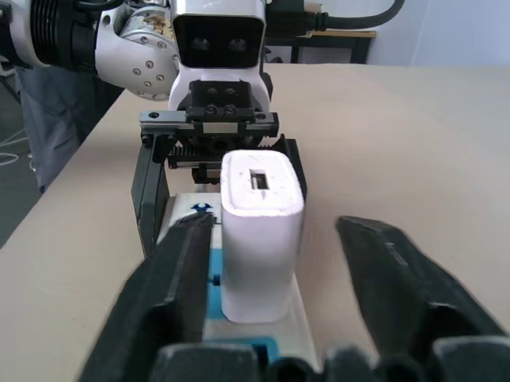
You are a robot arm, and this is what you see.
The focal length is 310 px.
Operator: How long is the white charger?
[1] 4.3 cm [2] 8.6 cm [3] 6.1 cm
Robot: [3]
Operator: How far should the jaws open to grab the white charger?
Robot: 2.4 cm
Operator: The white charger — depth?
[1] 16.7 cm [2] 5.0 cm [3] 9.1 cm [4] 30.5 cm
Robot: [3]
